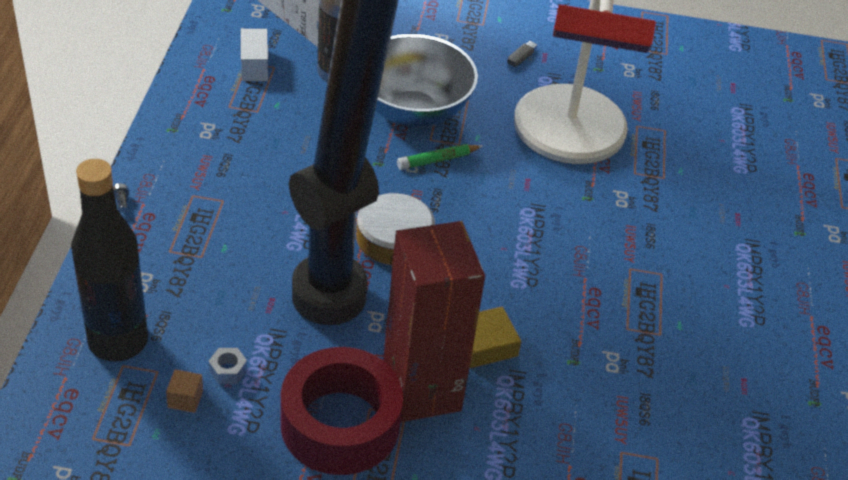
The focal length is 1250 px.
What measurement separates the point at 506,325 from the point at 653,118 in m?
0.430

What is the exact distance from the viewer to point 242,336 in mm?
1273

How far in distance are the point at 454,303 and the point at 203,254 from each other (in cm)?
36.1

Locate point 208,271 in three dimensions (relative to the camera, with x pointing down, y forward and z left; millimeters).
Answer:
(34, 1331, 229)

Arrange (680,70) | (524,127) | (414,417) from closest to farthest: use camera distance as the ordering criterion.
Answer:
(414,417) < (524,127) < (680,70)

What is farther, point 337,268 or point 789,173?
point 789,173

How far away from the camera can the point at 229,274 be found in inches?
52.37

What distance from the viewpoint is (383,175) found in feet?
4.781

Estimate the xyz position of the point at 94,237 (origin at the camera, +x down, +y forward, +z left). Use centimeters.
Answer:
(-0.2, 112.5, 29.7)

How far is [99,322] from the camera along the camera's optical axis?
1.196 metres

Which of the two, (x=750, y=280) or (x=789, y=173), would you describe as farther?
(x=789, y=173)

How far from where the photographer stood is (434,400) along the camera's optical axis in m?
1.203

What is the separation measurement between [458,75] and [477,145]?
0.109m

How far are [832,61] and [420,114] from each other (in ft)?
1.993

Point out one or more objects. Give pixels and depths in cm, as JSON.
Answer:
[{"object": "bowl", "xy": [424, 81], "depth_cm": 156.9}]

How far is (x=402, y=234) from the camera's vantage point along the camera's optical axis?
3.654ft

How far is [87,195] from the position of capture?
1096 millimetres

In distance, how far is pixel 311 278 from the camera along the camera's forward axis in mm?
1275
